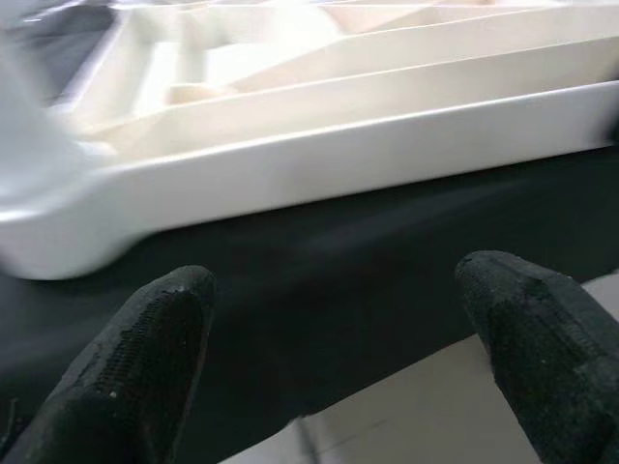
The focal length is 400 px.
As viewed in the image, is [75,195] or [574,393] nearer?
[574,393]

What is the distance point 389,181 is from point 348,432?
0.762m

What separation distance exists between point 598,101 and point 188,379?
0.215 m

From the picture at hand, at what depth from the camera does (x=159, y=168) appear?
16.1cm

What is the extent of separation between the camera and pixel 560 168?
0.196 metres

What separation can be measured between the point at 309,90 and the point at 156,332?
5.70 inches

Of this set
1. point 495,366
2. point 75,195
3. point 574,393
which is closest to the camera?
point 574,393

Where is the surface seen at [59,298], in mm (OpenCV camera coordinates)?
(-108, 28, 169)

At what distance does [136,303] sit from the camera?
0.248ft

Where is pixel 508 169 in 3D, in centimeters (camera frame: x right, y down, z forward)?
(9.9, -3.1, 19.8)

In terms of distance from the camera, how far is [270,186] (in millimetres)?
179

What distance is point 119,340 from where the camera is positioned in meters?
0.066

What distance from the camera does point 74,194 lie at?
0.159m

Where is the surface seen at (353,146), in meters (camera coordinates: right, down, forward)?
(0.018, -0.038, 0.175)

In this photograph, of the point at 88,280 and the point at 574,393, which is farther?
the point at 88,280

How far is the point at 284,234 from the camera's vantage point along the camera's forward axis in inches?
7.19

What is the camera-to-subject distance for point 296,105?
0.621 ft

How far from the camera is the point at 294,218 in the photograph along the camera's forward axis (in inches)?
7.39

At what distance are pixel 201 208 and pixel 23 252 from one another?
0.072 metres

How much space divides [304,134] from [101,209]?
0.298 feet

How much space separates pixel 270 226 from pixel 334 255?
3.4 centimetres

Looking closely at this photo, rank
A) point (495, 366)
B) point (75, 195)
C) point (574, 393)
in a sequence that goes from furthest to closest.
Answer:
1. point (75, 195)
2. point (495, 366)
3. point (574, 393)

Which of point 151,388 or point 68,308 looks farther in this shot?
point 68,308
